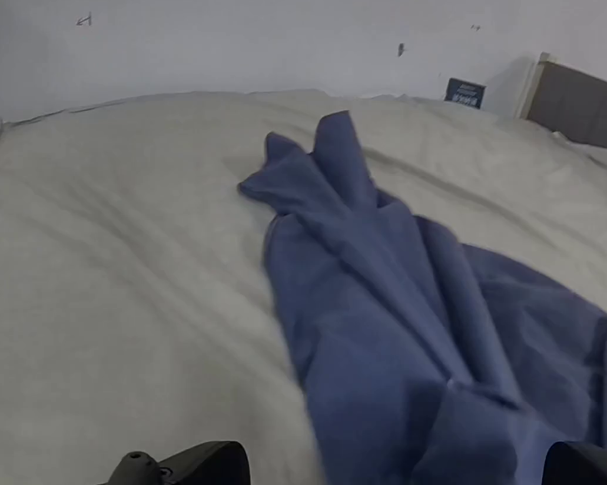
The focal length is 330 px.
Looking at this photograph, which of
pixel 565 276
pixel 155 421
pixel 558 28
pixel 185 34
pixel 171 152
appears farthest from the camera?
pixel 558 28

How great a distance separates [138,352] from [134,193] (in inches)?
8.25

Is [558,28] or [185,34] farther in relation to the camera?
[558,28]

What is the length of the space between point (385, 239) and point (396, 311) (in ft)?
0.238

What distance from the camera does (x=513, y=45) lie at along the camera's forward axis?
100.6 cm

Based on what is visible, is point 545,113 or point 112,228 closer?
point 112,228

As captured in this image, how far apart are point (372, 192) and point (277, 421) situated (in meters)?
0.218

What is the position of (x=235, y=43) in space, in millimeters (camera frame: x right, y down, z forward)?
(-228, -579, 885)

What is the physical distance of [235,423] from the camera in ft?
0.524

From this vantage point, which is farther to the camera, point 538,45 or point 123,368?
point 538,45

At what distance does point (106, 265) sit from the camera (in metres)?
0.252

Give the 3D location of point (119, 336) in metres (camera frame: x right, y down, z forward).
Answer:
(-0.125, 0.056, 0.200)

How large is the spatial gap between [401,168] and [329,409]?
0.369m

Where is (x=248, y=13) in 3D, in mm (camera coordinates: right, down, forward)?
(-198, -658, 841)

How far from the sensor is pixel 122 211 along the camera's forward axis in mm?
313

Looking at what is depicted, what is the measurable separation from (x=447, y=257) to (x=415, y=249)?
25 millimetres

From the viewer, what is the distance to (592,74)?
109.4 cm

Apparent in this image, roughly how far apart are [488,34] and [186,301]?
1335 mm

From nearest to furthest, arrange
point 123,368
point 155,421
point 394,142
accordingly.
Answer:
point 155,421 < point 123,368 < point 394,142

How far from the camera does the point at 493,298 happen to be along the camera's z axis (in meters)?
0.226

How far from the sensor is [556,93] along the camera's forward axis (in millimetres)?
932

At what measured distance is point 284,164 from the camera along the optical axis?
33.8cm

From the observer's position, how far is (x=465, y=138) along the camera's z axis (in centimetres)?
66.8
